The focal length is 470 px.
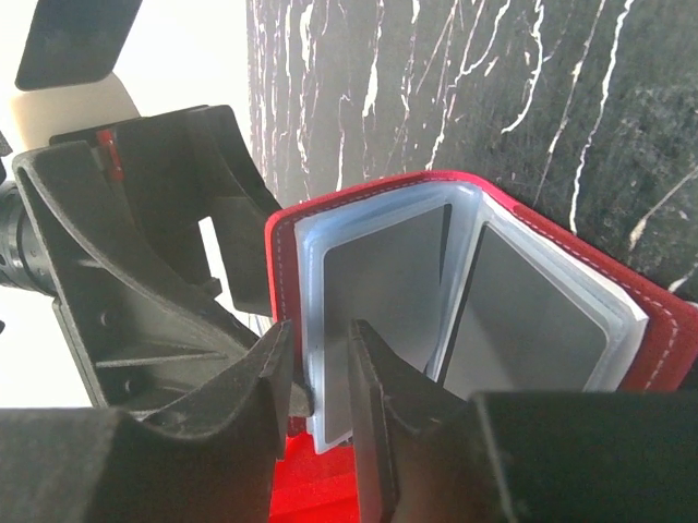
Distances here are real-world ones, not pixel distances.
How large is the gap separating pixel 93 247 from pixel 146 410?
64mm

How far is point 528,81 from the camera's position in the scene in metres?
0.134

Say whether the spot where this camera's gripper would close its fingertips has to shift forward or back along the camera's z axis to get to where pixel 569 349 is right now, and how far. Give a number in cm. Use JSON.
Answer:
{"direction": "back", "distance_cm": 2.9}

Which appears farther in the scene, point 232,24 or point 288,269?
point 232,24

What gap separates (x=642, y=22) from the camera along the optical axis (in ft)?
0.334

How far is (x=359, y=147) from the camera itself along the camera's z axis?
0.845 feet

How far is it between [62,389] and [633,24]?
3.015 feet

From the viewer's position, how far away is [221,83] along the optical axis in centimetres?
62.6

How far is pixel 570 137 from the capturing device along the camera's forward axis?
0.404 ft

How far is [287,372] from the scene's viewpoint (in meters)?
0.132

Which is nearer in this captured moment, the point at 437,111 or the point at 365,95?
the point at 437,111

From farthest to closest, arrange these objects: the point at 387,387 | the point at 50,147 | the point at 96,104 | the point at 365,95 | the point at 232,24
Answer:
the point at 232,24
the point at 365,95
the point at 96,104
the point at 50,147
the point at 387,387

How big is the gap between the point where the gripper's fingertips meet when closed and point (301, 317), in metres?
0.008

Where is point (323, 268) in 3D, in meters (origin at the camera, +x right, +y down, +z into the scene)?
(-0.008, 0.002, 0.139)

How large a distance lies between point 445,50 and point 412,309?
0.306 ft

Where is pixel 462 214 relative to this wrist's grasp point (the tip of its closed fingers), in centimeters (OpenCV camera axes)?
(4.6, -3.6, 0.6)

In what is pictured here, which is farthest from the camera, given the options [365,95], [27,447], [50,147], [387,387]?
[365,95]

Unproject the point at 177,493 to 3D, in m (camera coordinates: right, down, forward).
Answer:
(-0.017, 0.024, 0.047)

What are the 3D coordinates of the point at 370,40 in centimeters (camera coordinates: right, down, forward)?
(1.0, -10.7, 23.0)

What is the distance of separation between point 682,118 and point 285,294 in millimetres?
108

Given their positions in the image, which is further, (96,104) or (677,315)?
(96,104)

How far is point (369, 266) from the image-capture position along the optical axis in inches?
5.84

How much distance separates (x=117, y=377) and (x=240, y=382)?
10.2 centimetres

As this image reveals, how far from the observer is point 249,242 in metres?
0.217

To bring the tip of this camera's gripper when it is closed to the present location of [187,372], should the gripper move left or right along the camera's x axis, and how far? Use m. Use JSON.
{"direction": "left", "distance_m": 0.050}

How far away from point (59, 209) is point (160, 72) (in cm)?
53.1

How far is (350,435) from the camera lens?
0.183 meters
